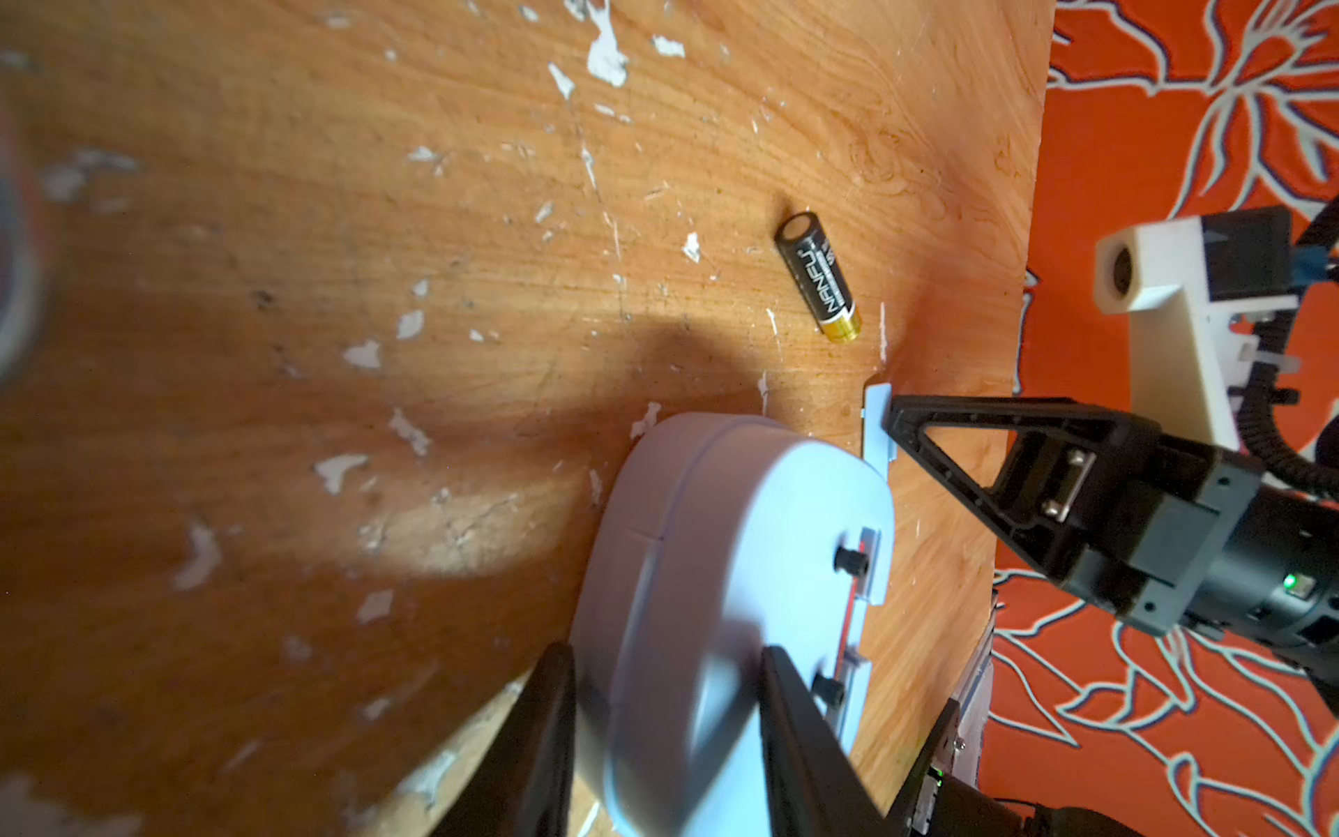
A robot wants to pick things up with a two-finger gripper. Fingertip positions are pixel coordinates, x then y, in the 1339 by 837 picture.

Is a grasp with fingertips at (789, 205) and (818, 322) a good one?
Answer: No

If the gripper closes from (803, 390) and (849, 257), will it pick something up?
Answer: Yes

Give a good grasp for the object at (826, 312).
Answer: [[797, 331], [812, 203]]

